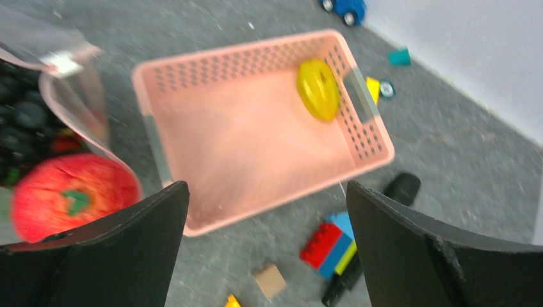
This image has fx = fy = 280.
Is the blue toy car located at (349,13) nearer to the camera than the pink basket located at (240,142), or the other way round?
Answer: the pink basket
How wide does the hand have to open to take the yellow fruit located at (316,81)?
Answer: roughly 5.7 centimetres
Depth to the yellow fruit located at (316,81), please.
Answer: roughly 41.4 centimetres
Let me know the length of the yellow fruit located at (316,81).
Answer: roughly 9.7 centimetres
